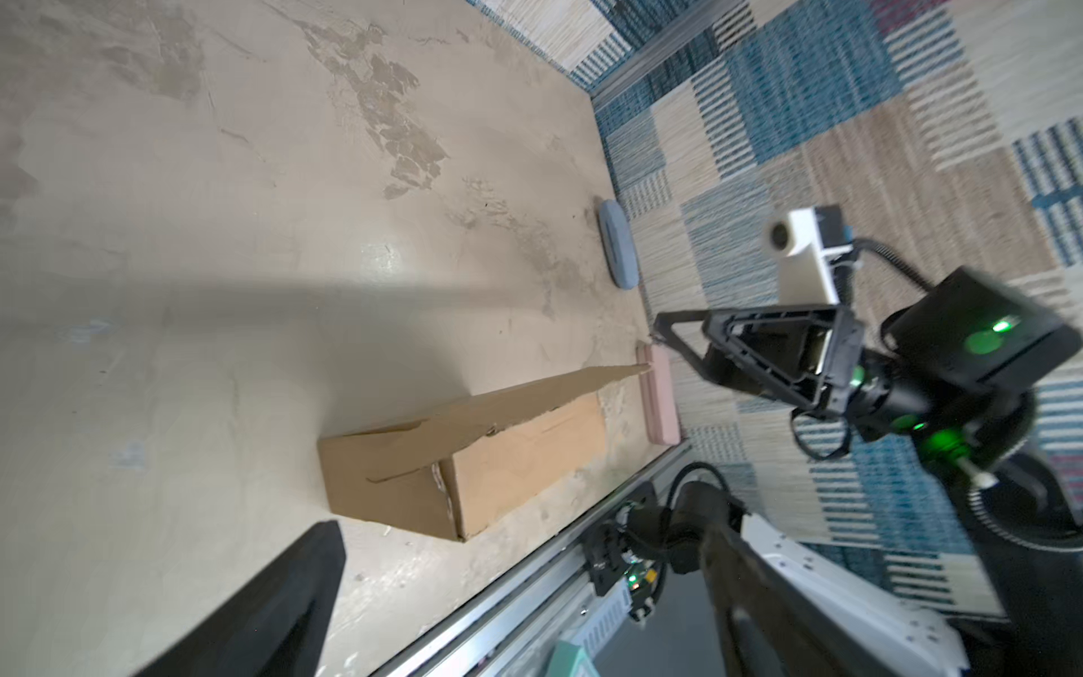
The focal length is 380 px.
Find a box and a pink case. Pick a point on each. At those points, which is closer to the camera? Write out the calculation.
Box: pixel (434, 475), depth ≈ 18.2 cm
Pink case: pixel (663, 431), depth ≈ 63.8 cm
Comparison: 18.2 < 63.8
Closer to the camera: box
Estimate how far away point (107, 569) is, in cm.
19.9
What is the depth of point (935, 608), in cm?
55.4
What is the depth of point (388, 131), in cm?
40.5
